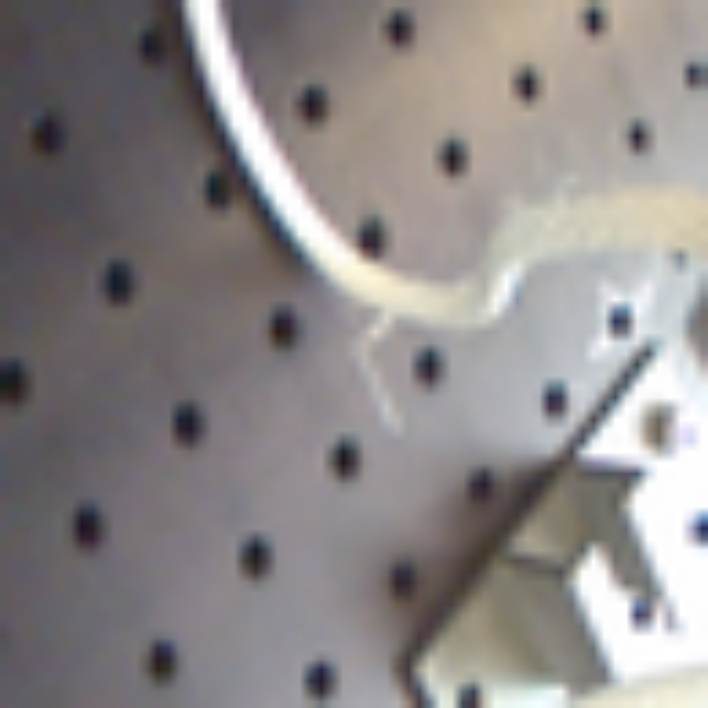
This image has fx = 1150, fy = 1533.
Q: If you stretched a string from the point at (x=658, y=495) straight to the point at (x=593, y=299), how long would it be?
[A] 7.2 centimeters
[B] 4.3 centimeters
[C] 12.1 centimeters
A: [B] 4.3 centimeters
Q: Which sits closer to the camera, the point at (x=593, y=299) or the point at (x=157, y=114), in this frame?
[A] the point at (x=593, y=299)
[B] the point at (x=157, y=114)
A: [B] the point at (x=157, y=114)
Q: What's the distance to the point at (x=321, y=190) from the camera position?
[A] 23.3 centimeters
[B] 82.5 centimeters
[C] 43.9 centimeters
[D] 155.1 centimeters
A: [A] 23.3 centimeters
